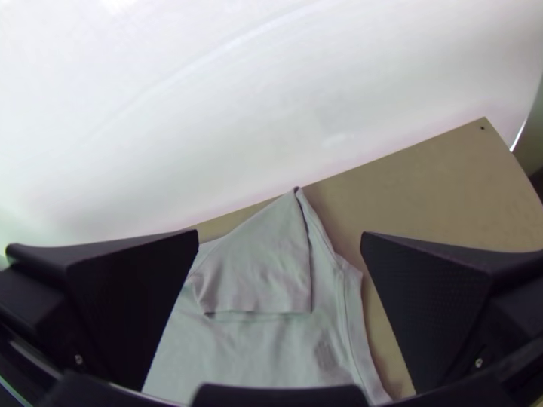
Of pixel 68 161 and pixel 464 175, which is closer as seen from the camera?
pixel 464 175

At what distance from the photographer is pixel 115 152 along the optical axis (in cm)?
30.9

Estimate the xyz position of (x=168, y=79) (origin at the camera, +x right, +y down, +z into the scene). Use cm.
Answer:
(-11.1, -12.9, 23.7)

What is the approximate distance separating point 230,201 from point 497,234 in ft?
1.289

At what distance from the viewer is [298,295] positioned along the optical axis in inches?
12.21

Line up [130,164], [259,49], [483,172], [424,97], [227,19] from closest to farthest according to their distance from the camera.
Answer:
[227,19]
[259,49]
[483,172]
[424,97]
[130,164]

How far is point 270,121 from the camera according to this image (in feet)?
1.008

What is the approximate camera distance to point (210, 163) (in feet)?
1.166

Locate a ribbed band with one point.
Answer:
(356, 324)

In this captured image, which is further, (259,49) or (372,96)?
(372,96)

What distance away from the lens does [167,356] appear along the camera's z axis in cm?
32.9

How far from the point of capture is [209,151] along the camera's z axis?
335mm

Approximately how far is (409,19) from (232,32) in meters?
0.196

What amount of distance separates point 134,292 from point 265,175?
329mm

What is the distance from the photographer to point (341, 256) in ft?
1.012

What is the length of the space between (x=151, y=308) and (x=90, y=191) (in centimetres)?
40.4

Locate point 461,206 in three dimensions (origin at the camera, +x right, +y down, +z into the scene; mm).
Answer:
(235, 12, 259)

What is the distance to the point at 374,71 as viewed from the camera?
0.259 m
